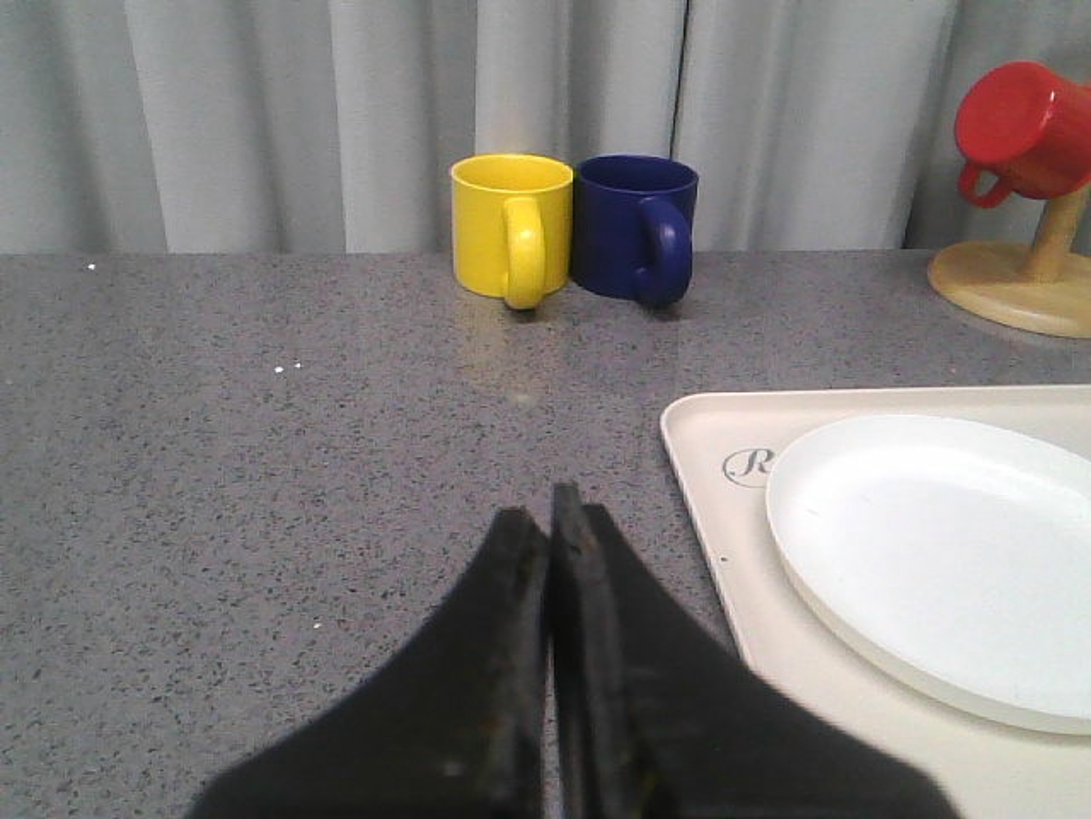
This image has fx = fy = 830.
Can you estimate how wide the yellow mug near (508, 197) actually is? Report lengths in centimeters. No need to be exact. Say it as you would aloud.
eight centimetres
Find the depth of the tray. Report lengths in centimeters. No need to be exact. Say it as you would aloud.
twenty-nine centimetres
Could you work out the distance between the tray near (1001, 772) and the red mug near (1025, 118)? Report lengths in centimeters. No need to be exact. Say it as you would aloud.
thirty-nine centimetres
